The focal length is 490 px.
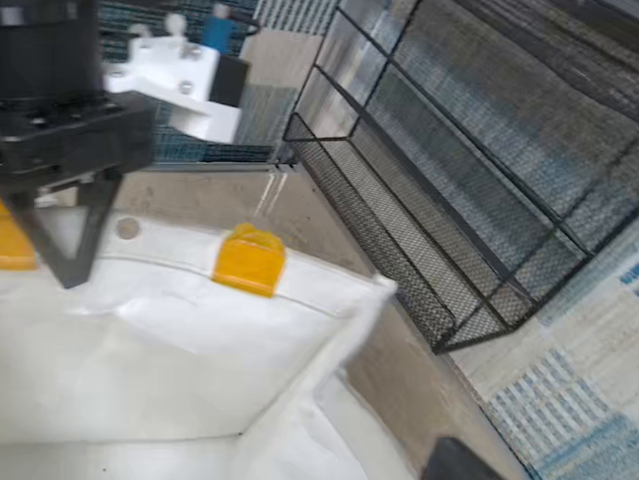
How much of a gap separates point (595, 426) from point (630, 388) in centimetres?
5.1

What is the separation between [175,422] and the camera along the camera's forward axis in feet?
1.16

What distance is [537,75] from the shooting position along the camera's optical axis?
57.7 centimetres

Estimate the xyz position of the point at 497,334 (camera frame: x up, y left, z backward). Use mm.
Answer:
(-89, -173, -587)

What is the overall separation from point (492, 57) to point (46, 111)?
0.54 metres

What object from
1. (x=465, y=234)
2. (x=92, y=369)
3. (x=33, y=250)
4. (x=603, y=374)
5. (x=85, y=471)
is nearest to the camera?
(x=33, y=250)

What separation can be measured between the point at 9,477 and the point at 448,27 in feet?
2.05

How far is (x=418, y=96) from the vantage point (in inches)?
26.52

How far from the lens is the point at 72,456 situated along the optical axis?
1.080 feet

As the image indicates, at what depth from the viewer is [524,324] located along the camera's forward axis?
2.009 ft

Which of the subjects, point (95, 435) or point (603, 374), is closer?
point (95, 435)

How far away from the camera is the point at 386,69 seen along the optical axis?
2.287 feet

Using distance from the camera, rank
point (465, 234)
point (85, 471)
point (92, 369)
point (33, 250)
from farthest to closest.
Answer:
point (465, 234) > point (85, 471) > point (92, 369) > point (33, 250)

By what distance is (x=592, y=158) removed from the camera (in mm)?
550

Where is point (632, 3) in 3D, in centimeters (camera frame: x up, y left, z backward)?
(18.6, -25.0, -47.7)

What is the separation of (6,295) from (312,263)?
16.7 centimetres

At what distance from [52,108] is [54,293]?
108 mm

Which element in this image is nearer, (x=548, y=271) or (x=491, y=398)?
(x=548, y=271)

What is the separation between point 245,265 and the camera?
0.26 meters

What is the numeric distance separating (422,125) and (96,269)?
20.37 inches

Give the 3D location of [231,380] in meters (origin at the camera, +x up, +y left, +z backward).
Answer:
(-0.085, 0.060, -0.324)

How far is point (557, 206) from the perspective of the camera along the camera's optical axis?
0.58m

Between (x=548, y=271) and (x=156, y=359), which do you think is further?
(x=548, y=271)
